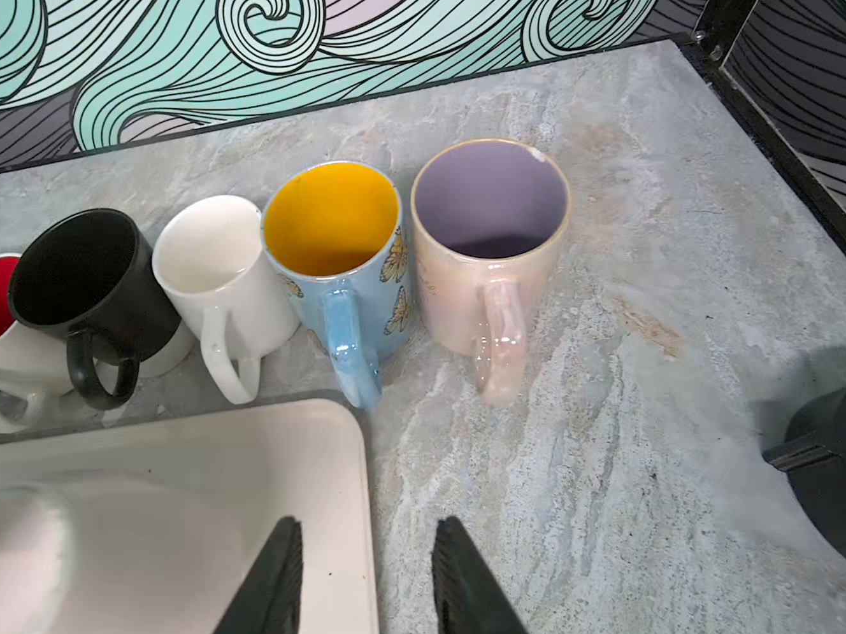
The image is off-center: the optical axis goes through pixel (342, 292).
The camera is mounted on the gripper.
**Give the handle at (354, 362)'s location relative to the fingertip point as (x, y, z) in centimeters; axes follow the camera with x right, y down, z forward.**
-0.4, -1.7, 13.0

**To reach the black mug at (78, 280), what x, y, z offset in centimeters should be added to the fingertip position? Axes are the camera's: x right, y down, z forward.**
-21.4, -6.0, 22.7

